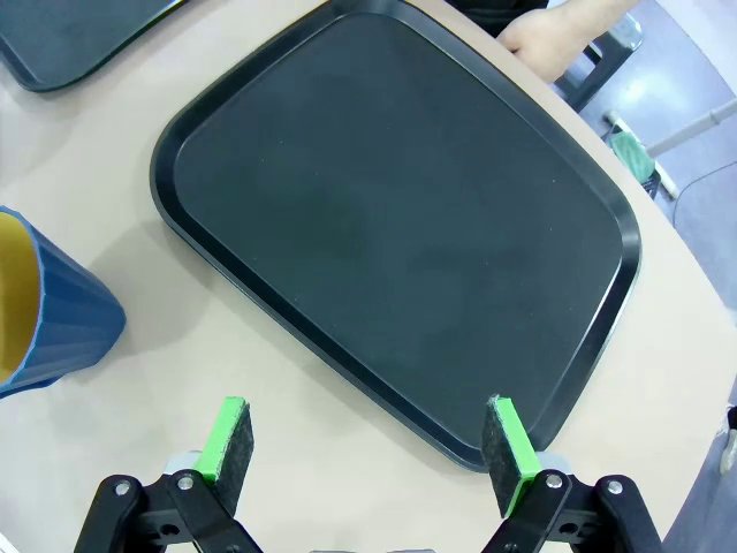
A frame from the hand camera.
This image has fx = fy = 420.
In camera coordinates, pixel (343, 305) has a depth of 26.3 cm.
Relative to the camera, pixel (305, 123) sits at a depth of 27.6 cm.
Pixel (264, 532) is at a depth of 23.3 cm.
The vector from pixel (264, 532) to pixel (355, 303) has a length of 16.4 cm.
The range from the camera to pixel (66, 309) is 14.5 cm.
